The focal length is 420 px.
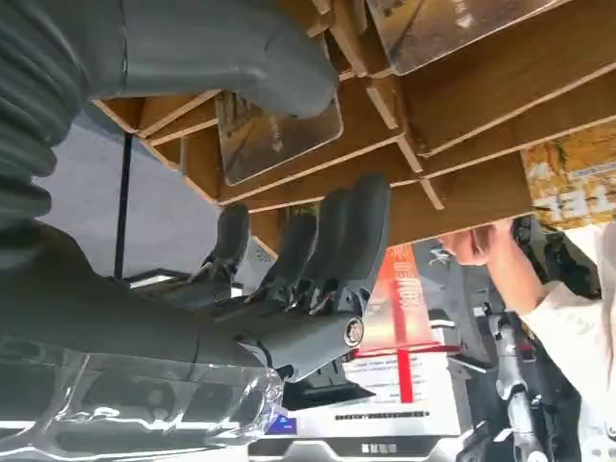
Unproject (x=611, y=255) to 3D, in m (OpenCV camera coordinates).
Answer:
(0.588, 0.048, 0.768)

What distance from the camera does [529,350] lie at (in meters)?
1.773

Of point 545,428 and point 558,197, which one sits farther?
point 545,428

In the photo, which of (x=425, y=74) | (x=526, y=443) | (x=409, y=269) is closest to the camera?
(x=425, y=74)

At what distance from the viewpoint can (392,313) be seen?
42.7 centimetres

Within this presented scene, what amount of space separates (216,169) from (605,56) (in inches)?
7.30

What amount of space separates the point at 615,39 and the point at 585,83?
0.068ft

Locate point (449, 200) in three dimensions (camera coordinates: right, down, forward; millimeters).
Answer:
(79, -17, 227)

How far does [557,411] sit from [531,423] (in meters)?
0.142

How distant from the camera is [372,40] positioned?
0.553 ft

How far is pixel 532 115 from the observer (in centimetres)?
17.4

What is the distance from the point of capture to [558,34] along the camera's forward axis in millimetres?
158

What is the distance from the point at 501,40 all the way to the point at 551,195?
72mm

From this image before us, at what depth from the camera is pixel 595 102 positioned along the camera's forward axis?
158mm

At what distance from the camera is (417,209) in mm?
241

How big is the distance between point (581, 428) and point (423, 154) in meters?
1.899

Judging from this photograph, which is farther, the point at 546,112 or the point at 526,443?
the point at 526,443

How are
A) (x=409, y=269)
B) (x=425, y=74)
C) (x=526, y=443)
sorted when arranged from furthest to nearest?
(x=526, y=443) > (x=409, y=269) > (x=425, y=74)

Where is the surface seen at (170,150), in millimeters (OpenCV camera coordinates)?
(-69, -41, 215)

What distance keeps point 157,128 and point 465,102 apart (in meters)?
0.144

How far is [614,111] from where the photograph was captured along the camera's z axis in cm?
15.3

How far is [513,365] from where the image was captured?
172.7 cm

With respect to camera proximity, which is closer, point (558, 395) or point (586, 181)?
point (586, 181)
